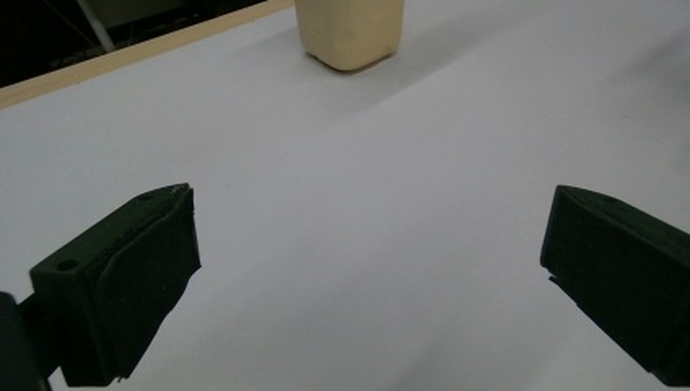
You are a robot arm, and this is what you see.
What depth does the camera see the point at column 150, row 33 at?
177.8 centimetres.
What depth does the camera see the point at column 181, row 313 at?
18.3 centimetres.
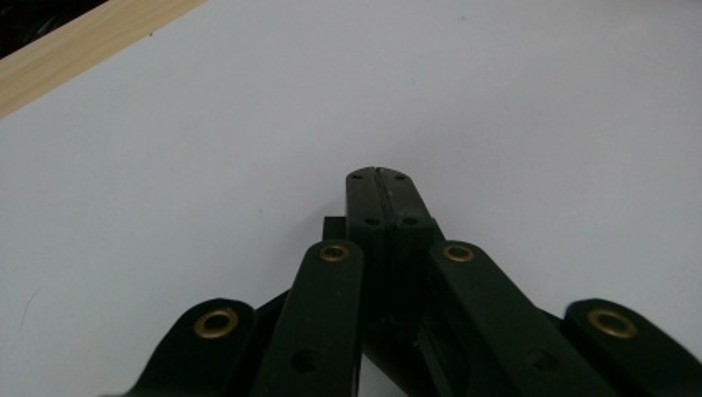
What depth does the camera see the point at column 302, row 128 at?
14.6 centimetres.
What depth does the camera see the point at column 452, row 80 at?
14.4 centimetres.
